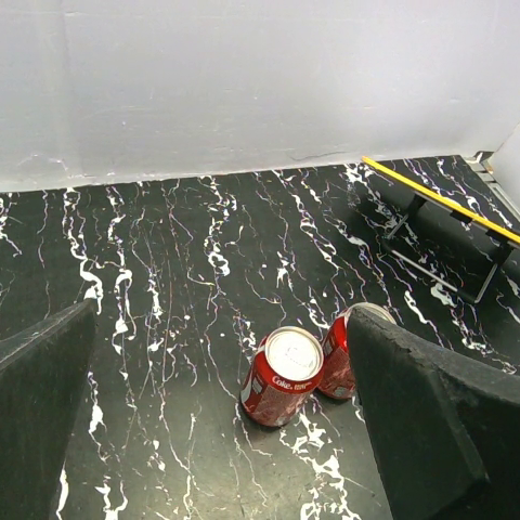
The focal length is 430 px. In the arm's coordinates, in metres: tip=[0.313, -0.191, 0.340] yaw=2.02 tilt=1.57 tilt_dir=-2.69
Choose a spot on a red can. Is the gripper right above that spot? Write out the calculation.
Red can: pixel (286, 371)
Spot straight below the gripper: (173, 501)
Error right in the picture: about 0.086 m
Error up in the picture: about 0.085 m
Picture right, in the arm's axes = (cos(yaw), sin(yaw)) = (cos(2.02), sin(2.02)) = (-0.434, 0.901)
Picture up, in the arm's axes = (-sin(yaw), cos(yaw)) = (-0.901, -0.434)
Move = error right * picture right + error up * picture up = 0.086 * (-0.434, 0.901) + 0.085 * (-0.901, -0.434) = (-0.114, 0.041) m
Goal = tip + move = (0.313, -0.191) + (-0.114, 0.041) = (0.199, -0.150) m
Distance to move = sqrt((-0.114)^2 + 0.041^2) = 0.121 m
Lined up (within 0.02 m)? 0.121 >= 0.02, so no
